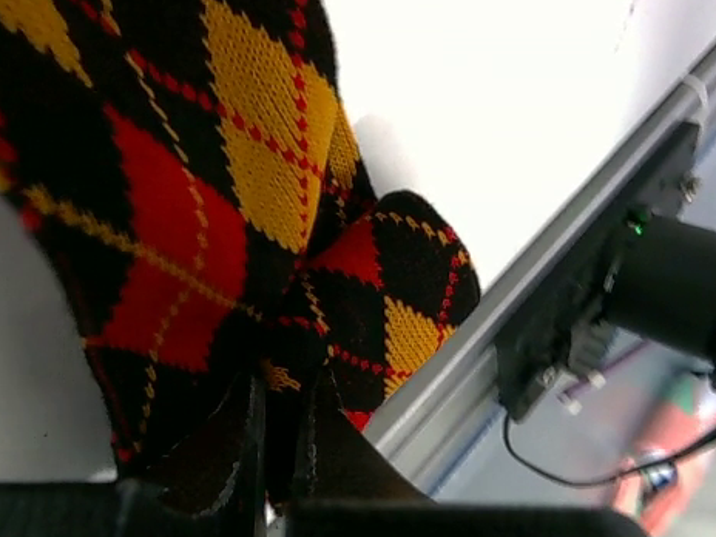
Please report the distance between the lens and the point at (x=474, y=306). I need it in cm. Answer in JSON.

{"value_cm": 15.3}

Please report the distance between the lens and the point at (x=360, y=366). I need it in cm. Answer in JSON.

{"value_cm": 14.1}

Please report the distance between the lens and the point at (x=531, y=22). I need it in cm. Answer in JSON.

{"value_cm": 20.7}

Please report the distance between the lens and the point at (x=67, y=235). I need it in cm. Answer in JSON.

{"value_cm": 10.0}

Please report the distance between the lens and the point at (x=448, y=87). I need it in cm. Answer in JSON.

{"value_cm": 18.4}

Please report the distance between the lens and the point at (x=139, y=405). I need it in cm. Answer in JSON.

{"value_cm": 11.7}

